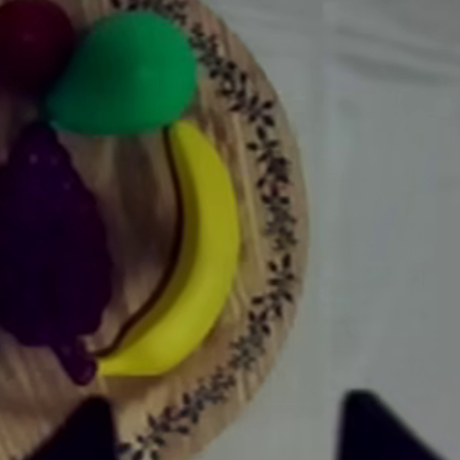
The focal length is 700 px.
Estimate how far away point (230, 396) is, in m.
0.383
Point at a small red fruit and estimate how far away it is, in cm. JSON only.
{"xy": [27, 31], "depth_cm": 30.0}
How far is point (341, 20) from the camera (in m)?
0.435
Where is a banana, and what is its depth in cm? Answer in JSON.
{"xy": [168, 332], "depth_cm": 34.8}
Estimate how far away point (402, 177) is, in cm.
46.0
